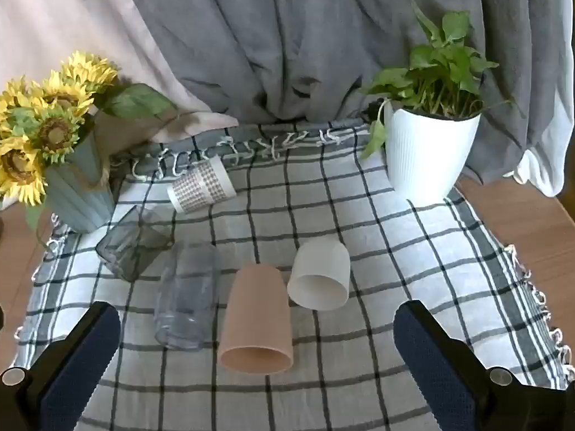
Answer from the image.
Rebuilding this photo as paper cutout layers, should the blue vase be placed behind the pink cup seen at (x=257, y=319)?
yes
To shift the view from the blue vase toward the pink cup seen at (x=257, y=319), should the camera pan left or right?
right
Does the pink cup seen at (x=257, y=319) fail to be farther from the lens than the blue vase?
yes
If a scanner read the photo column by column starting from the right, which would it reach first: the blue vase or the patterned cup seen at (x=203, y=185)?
the patterned cup
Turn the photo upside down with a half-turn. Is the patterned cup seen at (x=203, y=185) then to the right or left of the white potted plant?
right
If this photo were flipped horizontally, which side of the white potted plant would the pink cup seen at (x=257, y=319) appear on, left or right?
right
